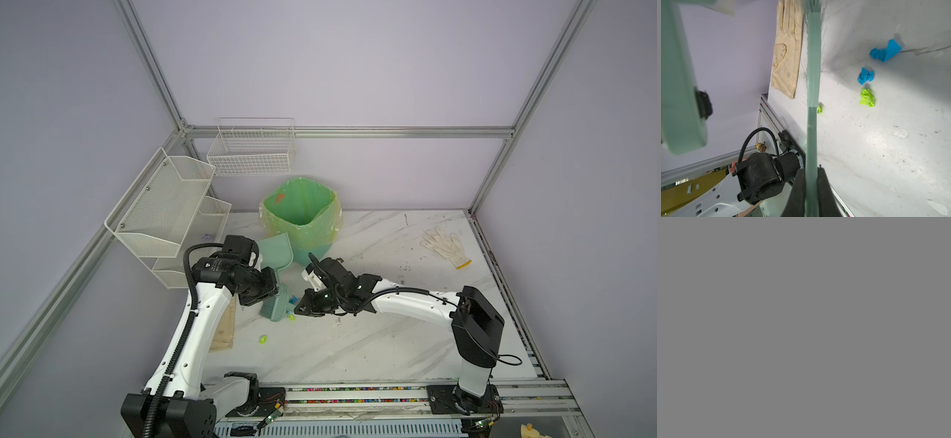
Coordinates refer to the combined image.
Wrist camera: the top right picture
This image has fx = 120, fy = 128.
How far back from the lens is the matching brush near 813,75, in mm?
about 91 mm
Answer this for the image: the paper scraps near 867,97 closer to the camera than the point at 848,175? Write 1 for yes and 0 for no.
1
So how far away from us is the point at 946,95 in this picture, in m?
about 0.125 m
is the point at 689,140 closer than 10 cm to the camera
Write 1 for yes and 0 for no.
1
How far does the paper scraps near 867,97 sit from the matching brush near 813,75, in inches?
about 5.0 in
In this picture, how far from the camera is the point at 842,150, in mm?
about 236 mm
